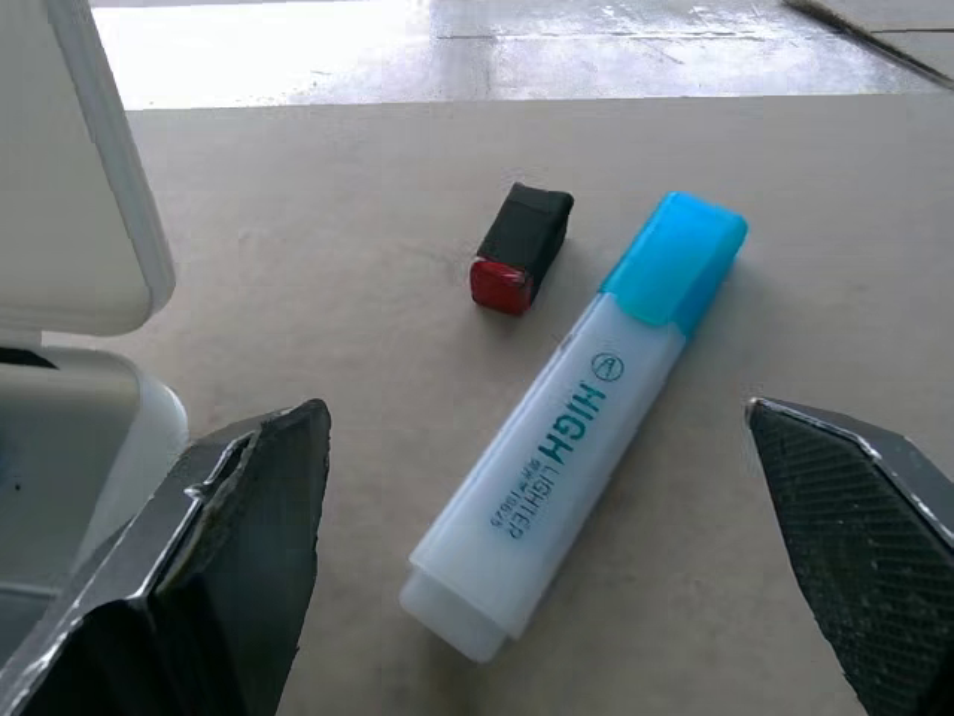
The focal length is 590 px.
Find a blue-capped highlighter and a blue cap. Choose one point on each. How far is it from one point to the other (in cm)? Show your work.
Blue-capped highlighter: at (485, 563), depth ≈ 11.2 cm
Blue cap: at (664, 282), depth ≈ 14.0 cm
Offset across the image ≈ 7.2 cm
Depth offset = 14.0 - 11.2 = 2.8 cm
Distance = √(offset across the image² + depth offset²) = √(7.2² + 2.8²) = 7.7 cm
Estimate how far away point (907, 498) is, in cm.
6.4
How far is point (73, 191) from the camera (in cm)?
10.6
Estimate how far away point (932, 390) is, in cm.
13.1
